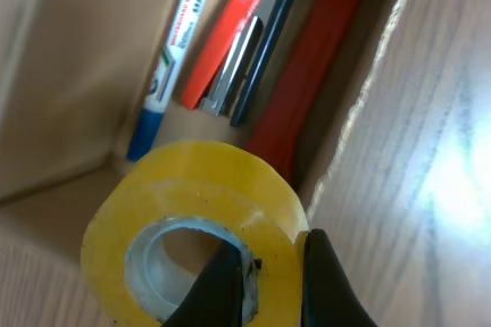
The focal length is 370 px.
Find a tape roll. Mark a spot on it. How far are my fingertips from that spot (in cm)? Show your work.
Where the fingertips would meet: at (259, 254), depth ~ 9.5 cm
Tape roll: at (200, 186), depth ~ 7.8 cm
Ahead = object depth - fingertip depth = 7.8 - 9.5 = -1.7 cm
Right of the fingertips ~ -1.2 cm
Down from the fingertips ~ -2.0 cm
Total distance = sqrt(ahead**2 + right**2 + down**2) = sqrt((-1.7)**2 + (-1.2)**2 + (-2.0)**2) = 2.9 cm
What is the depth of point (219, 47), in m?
0.23
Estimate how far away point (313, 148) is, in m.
0.23
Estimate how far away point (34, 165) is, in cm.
19.6
